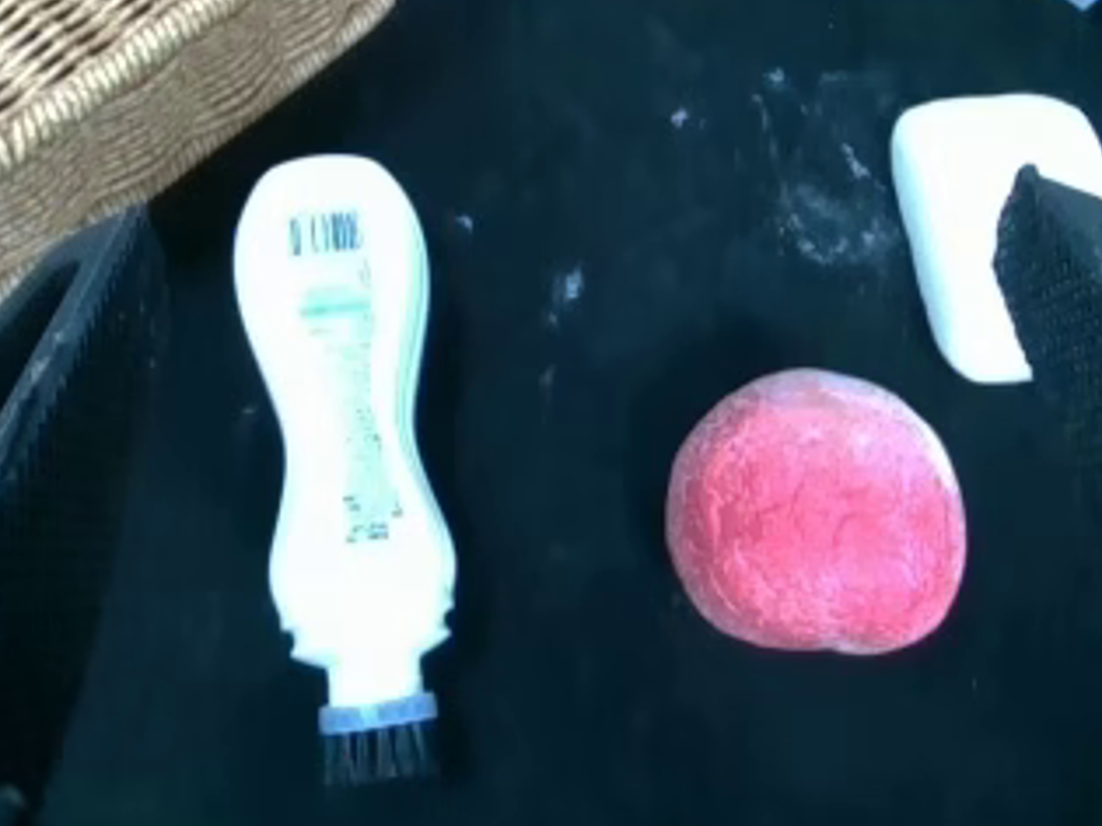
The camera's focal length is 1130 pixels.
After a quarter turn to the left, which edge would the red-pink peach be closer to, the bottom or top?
top
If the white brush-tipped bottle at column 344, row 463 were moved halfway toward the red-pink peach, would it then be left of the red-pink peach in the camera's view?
yes
